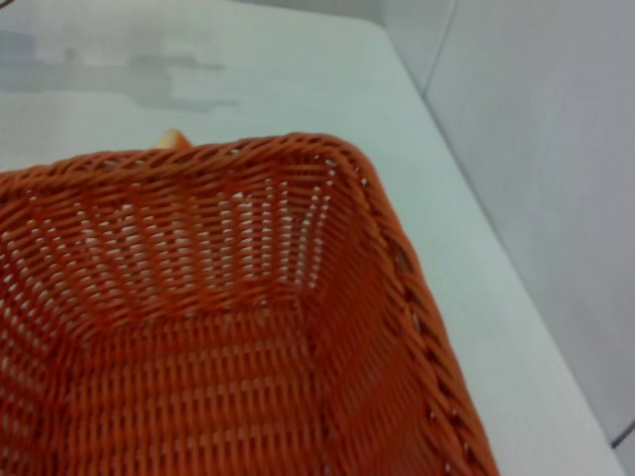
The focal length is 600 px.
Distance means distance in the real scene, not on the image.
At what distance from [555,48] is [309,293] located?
0.789 ft

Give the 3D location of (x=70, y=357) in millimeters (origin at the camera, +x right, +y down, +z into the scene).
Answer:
(-140, 65, 335)

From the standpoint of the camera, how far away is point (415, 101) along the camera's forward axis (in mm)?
646

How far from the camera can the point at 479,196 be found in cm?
52.0

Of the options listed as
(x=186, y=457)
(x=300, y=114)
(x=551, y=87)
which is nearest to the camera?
(x=186, y=457)

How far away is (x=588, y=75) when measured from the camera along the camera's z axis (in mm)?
386

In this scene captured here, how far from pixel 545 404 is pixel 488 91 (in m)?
0.26

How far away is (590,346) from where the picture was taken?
38.2cm

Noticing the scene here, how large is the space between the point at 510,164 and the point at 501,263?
78 mm

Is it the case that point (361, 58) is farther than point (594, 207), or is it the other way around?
point (361, 58)

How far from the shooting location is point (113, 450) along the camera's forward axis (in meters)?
0.30

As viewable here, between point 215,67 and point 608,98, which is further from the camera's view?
point 215,67

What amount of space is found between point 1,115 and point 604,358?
482 millimetres

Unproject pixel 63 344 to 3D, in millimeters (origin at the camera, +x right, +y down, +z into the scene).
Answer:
(-145, 59, 337)

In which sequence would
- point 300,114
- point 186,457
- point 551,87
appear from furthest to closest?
1. point 300,114
2. point 551,87
3. point 186,457

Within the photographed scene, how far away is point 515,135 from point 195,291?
0.27 meters

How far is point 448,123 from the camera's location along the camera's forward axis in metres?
0.58

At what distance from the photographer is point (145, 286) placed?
0.35 metres

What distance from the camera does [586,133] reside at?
1.270 feet

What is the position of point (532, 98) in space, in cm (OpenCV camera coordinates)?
(15.3, -10.4, 44.6)

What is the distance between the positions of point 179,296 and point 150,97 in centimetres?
26.4

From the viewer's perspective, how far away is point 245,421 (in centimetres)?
32.4
